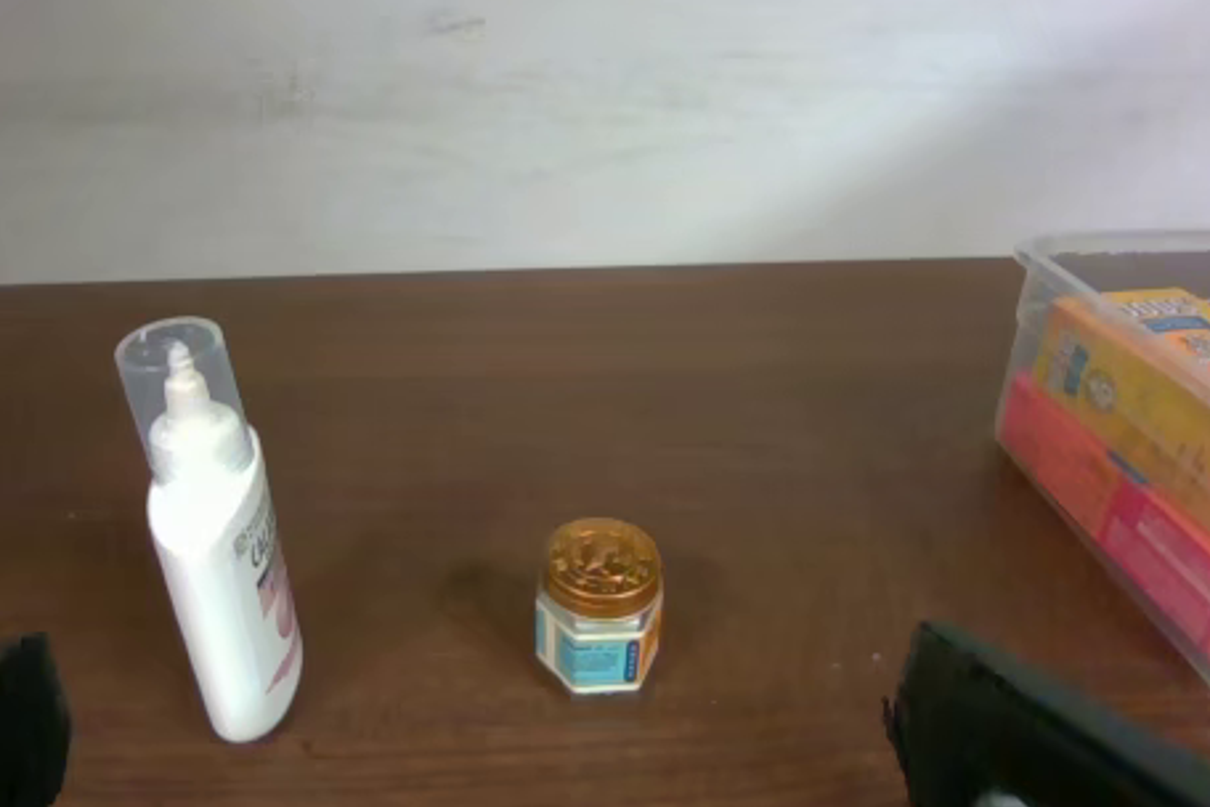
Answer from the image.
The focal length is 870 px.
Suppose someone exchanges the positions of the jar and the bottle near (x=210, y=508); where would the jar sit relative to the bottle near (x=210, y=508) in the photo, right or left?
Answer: Left
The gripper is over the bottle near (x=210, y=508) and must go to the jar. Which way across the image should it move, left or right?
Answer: Right
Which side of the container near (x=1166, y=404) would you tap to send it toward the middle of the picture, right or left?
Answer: Right
